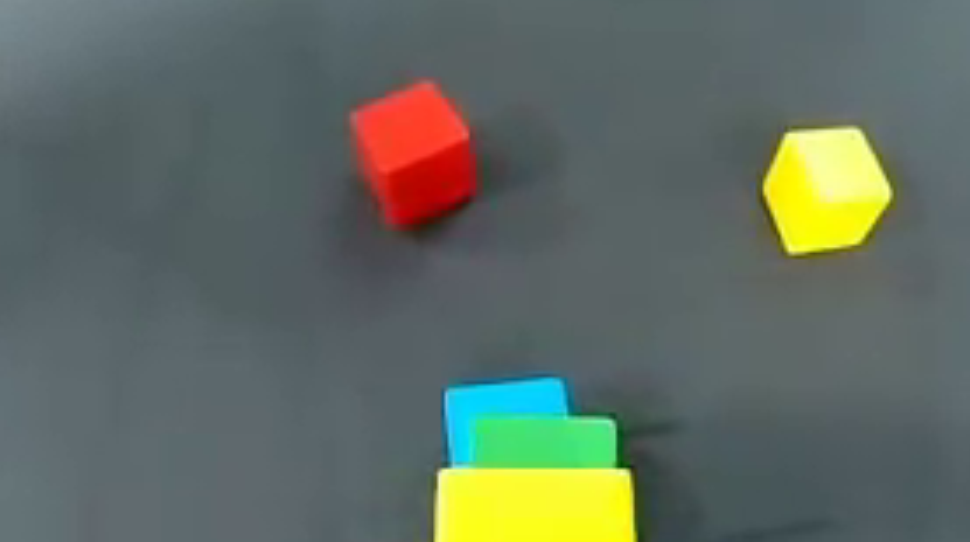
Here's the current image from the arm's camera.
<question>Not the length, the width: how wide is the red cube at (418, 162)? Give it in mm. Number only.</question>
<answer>35</answer>
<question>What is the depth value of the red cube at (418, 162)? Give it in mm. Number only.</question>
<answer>222</answer>
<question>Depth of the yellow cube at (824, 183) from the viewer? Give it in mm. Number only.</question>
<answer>224</answer>
